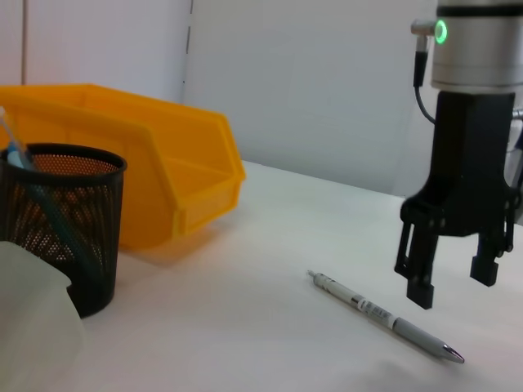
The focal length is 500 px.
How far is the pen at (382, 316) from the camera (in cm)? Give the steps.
True size ≈ 14.7 cm
Opposite edges: (308, 272), (462, 363)
Size in pixels = sqrt((462 - 308)^2 + (363 - 272)^2) = 179 px
Distance = focal length * true size / size in pixels = 500 * 14.7 / 179 = 41.1 cm
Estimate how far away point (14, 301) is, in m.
0.288
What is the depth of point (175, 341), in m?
0.336
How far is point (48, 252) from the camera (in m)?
0.323
